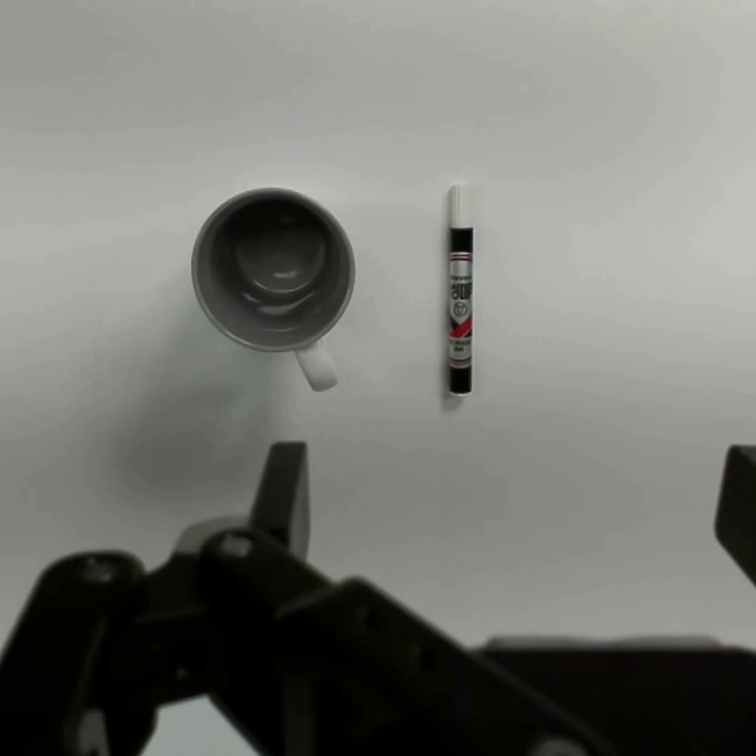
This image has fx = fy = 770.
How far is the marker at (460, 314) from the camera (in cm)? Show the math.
Real size ≈ 14.4 cm
Edge pixels: (459, 395), (462, 185)
Size in pixels = √((462 − 459)² + (395 − 185)²) = 210 px
Distance = focal length × real size / size in pixels = 770 × 14.4 / 210 = 52.8 cm
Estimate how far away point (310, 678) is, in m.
0.09
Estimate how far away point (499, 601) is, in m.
0.61
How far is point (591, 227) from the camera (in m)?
0.54
